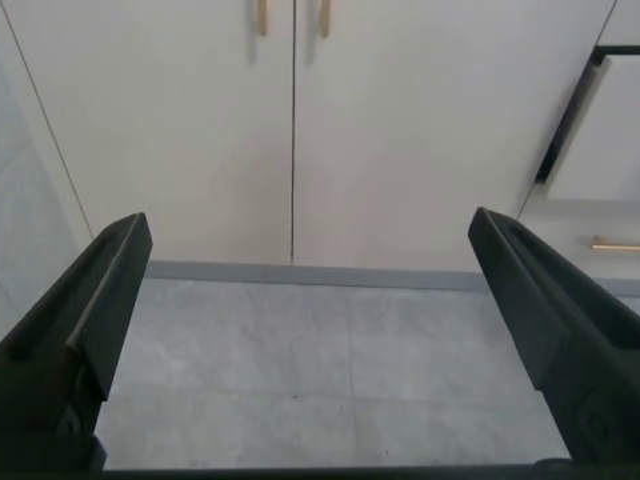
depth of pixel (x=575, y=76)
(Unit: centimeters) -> 64.2 cm from the camera.
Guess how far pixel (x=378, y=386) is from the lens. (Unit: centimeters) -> Close to 83.4 cm.
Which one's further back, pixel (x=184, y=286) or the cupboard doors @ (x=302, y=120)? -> Pixel (x=184, y=286) is further away.
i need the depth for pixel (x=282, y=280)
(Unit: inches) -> It's about 39.4 in away.
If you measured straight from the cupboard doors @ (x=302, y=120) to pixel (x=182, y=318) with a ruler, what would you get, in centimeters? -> I get 50.5 cm.
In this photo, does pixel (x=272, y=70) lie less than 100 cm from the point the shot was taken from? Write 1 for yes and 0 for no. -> 1
